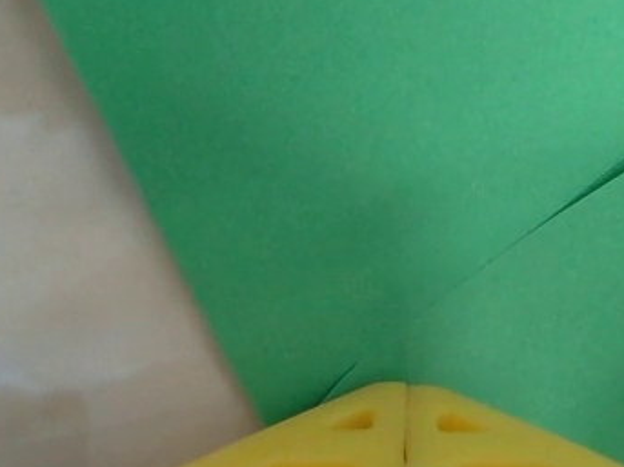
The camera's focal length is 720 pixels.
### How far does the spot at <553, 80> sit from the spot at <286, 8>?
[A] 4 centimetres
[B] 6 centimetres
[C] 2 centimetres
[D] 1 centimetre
A

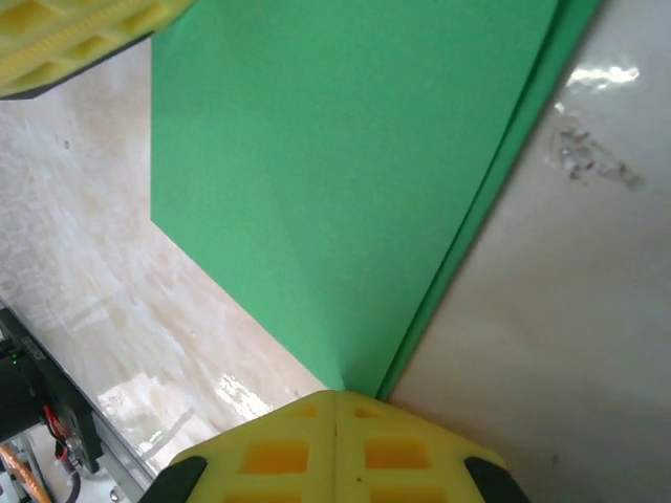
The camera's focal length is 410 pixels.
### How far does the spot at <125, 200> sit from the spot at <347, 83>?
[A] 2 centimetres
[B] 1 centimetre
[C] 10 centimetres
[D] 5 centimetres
C

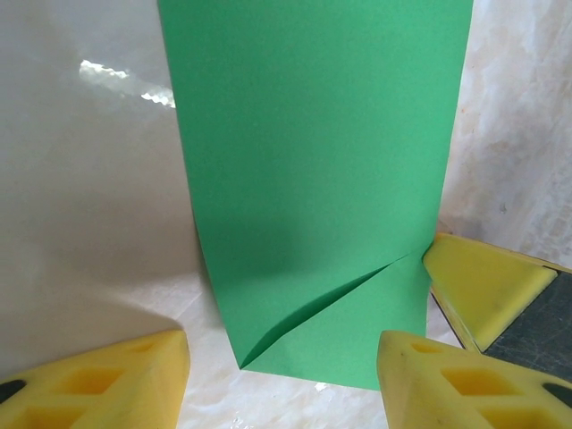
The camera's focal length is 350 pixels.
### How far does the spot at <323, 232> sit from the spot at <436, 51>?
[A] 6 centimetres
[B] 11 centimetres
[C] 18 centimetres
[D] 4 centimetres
A

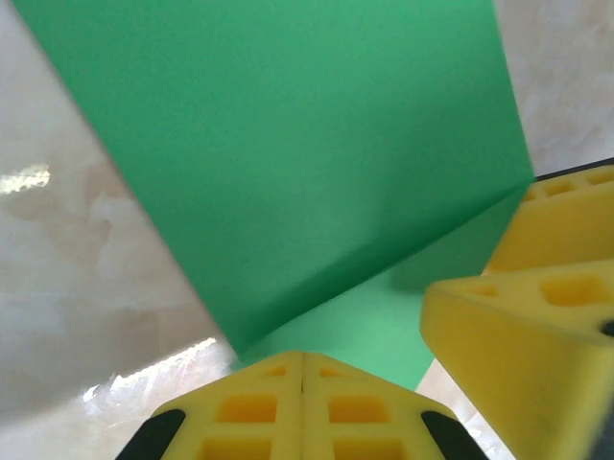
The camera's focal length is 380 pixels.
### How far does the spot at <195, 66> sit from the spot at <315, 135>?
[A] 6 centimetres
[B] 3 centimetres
B

